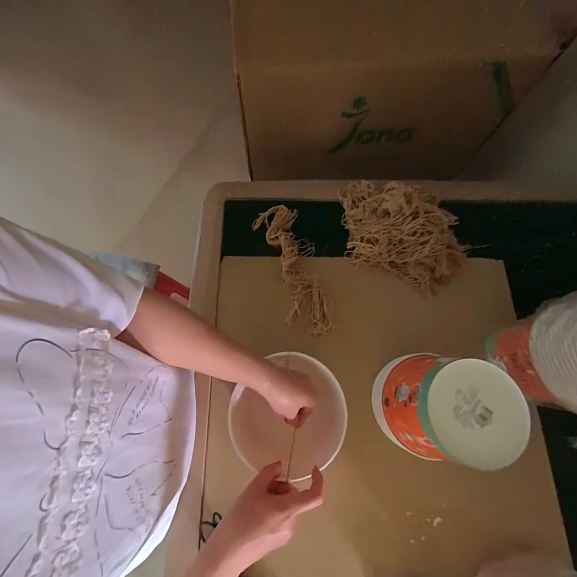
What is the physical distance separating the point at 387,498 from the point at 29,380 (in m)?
0.554

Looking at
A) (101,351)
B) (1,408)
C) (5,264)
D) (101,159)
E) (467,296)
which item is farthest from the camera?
(101,159)

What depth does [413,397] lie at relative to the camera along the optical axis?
1.342ft

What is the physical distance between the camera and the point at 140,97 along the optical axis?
1.066 metres

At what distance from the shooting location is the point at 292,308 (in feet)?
1.927

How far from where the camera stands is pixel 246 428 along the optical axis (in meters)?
0.462

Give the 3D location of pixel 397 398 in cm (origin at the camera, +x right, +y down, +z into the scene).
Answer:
(16.4, 16.6, 45.3)

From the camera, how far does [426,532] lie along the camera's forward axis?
1.617ft

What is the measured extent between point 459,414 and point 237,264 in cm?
44.2

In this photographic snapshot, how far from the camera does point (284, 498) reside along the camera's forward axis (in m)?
0.343

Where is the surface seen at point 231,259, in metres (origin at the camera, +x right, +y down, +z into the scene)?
(-0.116, -0.058, 0.609)

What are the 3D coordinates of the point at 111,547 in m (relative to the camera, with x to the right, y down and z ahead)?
(-0.149, 0.218, 0.252)

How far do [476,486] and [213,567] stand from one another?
1.402ft

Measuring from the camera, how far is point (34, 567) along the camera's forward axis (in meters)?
0.196

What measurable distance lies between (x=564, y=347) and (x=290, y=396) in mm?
366

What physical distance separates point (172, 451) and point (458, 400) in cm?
36.9

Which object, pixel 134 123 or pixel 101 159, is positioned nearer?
pixel 134 123

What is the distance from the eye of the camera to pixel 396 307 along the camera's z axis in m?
0.610

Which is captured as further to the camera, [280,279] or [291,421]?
[280,279]

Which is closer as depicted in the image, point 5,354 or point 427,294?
point 5,354

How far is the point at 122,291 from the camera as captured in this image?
32.3cm

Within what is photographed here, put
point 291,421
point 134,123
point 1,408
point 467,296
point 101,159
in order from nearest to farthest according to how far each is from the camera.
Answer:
point 1,408 → point 291,421 → point 467,296 → point 134,123 → point 101,159

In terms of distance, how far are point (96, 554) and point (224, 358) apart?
0.210 meters
